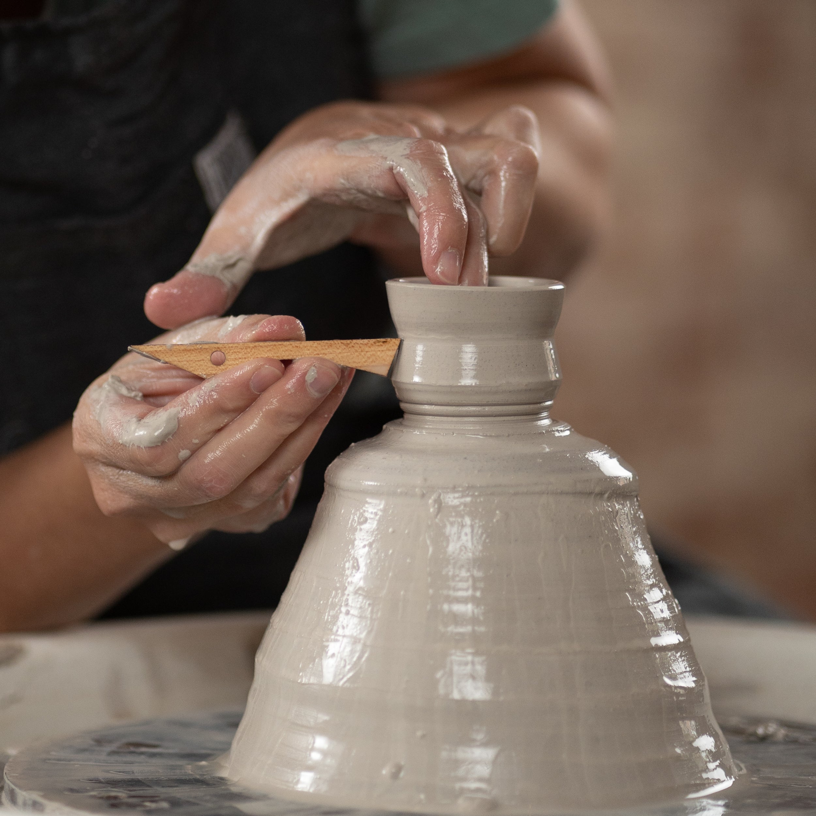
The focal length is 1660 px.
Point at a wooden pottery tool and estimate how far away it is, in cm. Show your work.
Location: (273, 349)
Edges: (128, 349), (395, 352)
Size in pixels = sqrt((395 - 128)^2 + (352 - 349)^2) = 267 px
Physical size ≈ 14.5 cm
Distance = focal length * physical size / size in pixels = 1660 * 14.5 / 267 = 90.1 cm
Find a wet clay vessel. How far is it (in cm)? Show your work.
Location: (480, 600)
Edges: (468, 290), (485, 808)
Size in pixels = sqrt((485 - 468)^2 + (808 - 290)^2) = 518 px
Physical size ≈ 26.9 cm
Distance = focal length * physical size / size in pixels = 1660 * 26.9 / 518 = 86.2 cm
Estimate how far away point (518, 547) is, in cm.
85.9
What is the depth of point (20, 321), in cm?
133.0
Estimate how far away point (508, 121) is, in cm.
103.5
